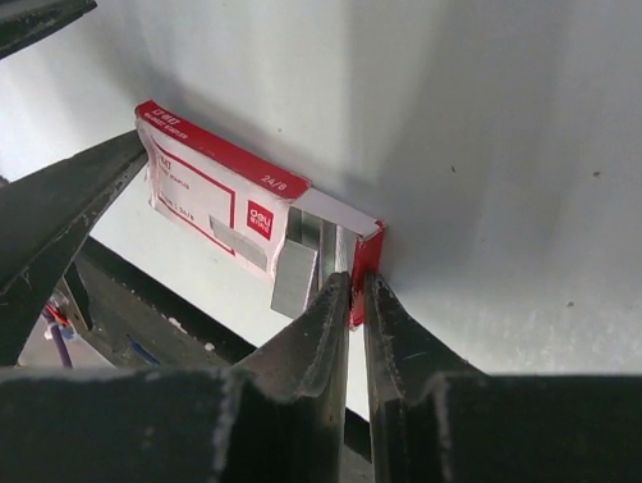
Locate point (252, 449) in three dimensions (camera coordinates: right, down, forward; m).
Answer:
(-0.006, 0.017, 0.043)

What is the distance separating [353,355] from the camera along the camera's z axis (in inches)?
6.82

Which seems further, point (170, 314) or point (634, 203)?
point (170, 314)

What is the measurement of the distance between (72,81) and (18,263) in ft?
0.332

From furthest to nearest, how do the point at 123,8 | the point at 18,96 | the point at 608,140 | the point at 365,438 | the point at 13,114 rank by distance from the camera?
the point at 13,114 → the point at 18,96 → the point at 365,438 → the point at 123,8 → the point at 608,140

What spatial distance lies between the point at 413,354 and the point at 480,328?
0.044 m

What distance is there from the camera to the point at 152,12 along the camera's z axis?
0.145 metres

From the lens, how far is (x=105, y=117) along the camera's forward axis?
0.203m

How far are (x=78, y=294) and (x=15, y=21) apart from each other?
0.837 ft

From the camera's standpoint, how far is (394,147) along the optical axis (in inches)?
4.37

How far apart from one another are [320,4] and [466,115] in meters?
0.039

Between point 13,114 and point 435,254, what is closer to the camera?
point 435,254

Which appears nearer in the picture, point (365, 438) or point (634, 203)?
point (634, 203)

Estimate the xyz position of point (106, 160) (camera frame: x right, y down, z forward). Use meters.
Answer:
(-0.070, -0.026, 0.168)

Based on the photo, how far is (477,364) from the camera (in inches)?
5.12

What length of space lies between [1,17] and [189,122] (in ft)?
0.178

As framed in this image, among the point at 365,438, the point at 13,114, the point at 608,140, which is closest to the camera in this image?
the point at 608,140

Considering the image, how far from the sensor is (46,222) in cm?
14.8

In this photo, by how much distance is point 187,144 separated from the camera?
15.1cm

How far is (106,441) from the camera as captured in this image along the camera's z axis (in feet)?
0.110

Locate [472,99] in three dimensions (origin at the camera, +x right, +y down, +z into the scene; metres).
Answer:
(0.029, -0.027, 0.092)

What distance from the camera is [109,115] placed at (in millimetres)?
199

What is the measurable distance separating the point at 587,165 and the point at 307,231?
0.237 ft
